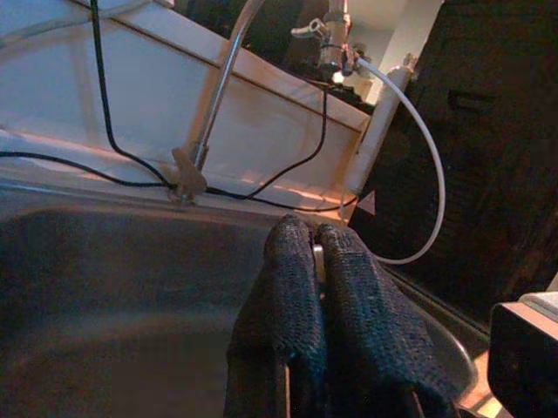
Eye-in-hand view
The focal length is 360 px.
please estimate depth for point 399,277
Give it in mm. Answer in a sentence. Relative to the camera, point 399,277 sits at a depth of 557 mm.
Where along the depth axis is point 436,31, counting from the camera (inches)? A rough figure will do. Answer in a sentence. The distance from the camera to point 436,31 is 23 in.
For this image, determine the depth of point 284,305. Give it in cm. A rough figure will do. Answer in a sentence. The distance between the lens and point 284,305 is 6 cm.
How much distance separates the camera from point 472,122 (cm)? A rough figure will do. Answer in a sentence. Point 472,122 lies at roughly 52 cm from the camera.
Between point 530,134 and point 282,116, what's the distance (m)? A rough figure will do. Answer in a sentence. Between point 530,134 and point 282,116, the distance is 0.36 m.
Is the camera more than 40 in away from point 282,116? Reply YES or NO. NO
